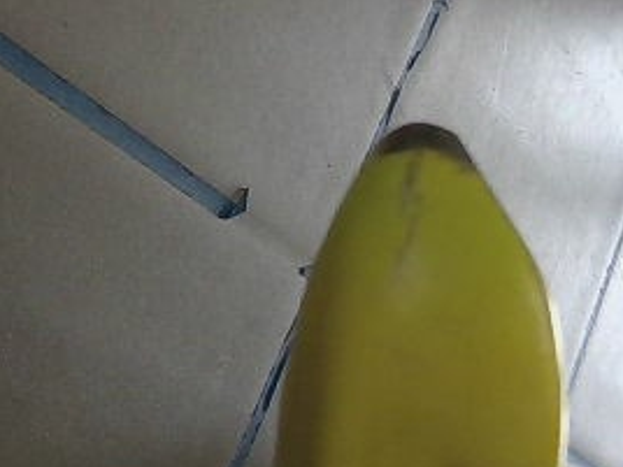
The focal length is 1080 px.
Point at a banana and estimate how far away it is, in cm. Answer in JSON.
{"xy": [421, 412], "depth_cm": 13.2}
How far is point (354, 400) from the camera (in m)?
0.134
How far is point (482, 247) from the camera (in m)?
0.140
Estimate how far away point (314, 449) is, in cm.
13.5
